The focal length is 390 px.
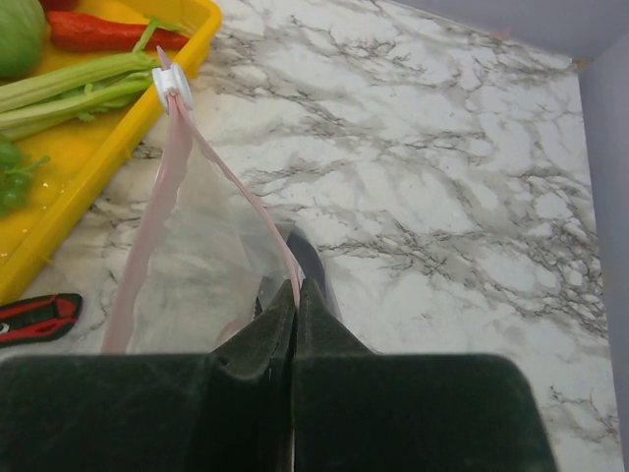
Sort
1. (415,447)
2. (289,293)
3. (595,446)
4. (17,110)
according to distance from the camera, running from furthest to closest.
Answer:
(595,446) > (17,110) > (289,293) > (415,447)

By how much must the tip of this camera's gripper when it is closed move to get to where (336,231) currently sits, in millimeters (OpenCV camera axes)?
(28, -27, 286)

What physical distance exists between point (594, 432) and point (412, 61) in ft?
1.685

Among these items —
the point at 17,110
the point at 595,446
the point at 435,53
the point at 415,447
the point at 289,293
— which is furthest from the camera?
the point at 435,53

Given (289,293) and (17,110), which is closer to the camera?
(289,293)

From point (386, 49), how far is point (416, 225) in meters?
0.260

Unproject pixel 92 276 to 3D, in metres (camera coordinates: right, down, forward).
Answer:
(-0.213, 0.037, 0.363)

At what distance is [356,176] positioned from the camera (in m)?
0.463

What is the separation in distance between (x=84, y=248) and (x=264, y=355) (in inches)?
14.21

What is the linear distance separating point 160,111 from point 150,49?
0.260 feet

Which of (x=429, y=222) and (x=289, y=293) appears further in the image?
(x=429, y=222)

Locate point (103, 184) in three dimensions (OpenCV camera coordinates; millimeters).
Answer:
(-207, -52, 372)

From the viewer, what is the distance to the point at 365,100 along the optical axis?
49.9 cm

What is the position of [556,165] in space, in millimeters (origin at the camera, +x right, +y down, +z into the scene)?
(341, -103, 544)

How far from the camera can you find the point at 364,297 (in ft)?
1.377

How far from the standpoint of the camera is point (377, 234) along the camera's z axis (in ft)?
1.464

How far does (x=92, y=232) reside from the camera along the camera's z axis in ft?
1.231

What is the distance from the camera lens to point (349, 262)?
0.428 metres

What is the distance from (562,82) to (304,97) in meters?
0.427

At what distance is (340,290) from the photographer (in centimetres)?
41.6

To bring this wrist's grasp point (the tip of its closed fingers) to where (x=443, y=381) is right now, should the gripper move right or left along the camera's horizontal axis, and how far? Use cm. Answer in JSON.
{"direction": "right", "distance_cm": 1.7}

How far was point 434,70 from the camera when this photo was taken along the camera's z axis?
0.545 meters

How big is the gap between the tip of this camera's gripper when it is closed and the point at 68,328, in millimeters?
293

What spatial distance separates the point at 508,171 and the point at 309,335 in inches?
20.29

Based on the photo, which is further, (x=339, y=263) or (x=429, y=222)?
(x=429, y=222)

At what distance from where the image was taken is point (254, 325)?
0.323 feet

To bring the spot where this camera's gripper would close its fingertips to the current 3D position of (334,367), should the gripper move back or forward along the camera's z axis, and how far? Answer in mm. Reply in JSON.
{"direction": "back", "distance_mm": 116}
